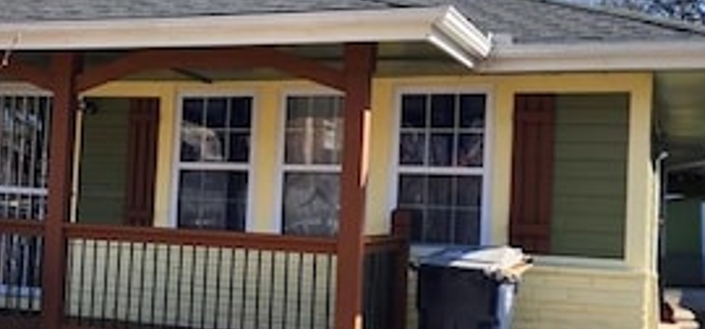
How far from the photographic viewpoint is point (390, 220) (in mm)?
8629

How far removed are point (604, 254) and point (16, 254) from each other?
183 inches

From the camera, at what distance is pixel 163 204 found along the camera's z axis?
355 inches

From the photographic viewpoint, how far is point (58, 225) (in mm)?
7369

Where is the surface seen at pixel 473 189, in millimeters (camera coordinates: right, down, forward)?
(920, 192, 8589)

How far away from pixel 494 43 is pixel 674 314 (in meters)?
10.4

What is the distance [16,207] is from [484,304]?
4.31 m

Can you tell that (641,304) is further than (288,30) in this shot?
Yes

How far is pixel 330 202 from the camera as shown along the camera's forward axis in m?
8.76

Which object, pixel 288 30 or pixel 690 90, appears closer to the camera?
pixel 288 30

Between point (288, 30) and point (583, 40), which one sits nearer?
point (288, 30)

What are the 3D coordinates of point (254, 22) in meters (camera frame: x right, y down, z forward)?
(-0.61, -0.89, 6.71)

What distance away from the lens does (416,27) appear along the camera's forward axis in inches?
253

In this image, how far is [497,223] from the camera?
27.9ft

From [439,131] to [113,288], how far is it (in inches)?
114

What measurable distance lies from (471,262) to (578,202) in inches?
50.5

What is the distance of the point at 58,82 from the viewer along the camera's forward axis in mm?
7435

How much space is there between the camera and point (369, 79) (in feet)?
22.6

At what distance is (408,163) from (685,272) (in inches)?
951

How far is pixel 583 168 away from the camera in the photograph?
8364 millimetres

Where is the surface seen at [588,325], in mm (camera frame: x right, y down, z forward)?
(1709, 1181, 8291)
